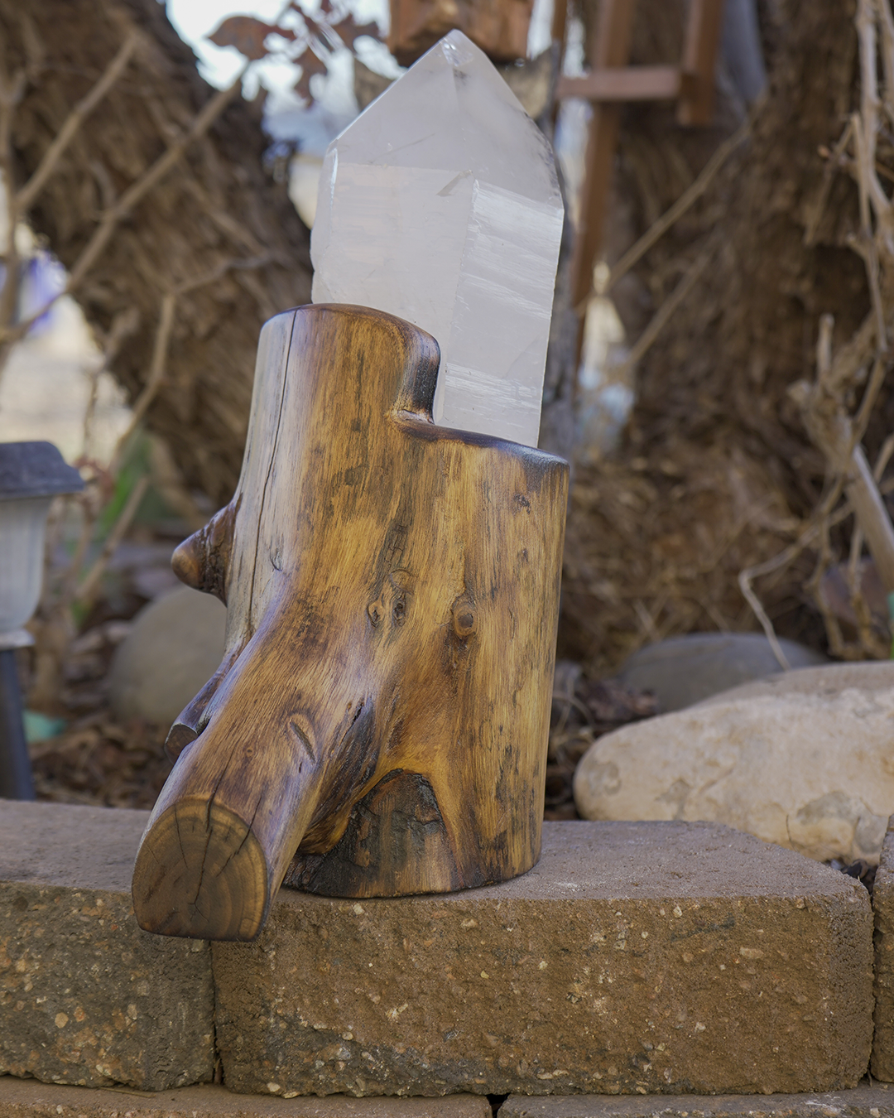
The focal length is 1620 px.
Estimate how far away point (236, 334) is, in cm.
145.1
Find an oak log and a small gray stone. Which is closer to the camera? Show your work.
Oak log: at (361, 644), depth: about 68.1 cm
Small gray stone: at (708, 664), depth: about 124.5 cm
Comparison: 68.1 < 124.5
Answer: oak log
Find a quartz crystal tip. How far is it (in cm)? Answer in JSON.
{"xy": [449, 233], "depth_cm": 76.1}
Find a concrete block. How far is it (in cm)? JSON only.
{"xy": [567, 978], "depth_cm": 69.7}
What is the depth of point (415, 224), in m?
0.76
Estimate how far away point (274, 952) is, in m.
0.70
